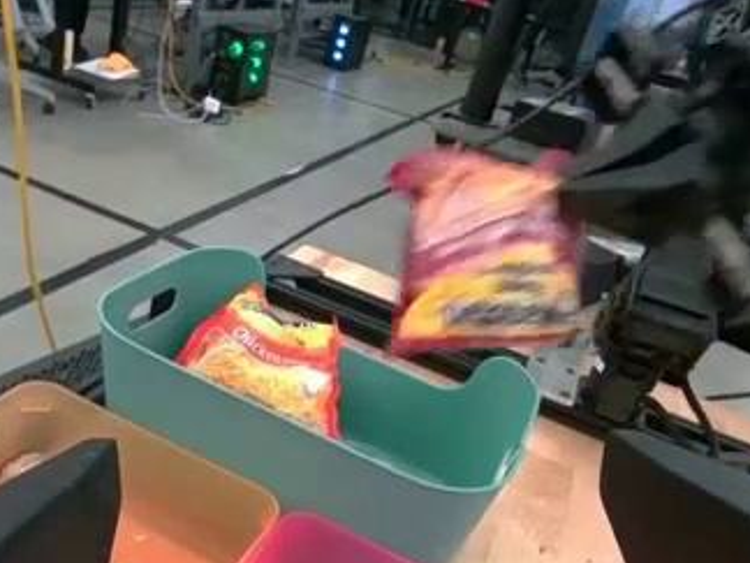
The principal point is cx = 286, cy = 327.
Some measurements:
With axes x right, y down, z forward, give the vector in cm that goes from the camera to the orange food packet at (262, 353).
-1.7, 1.8, 53.3
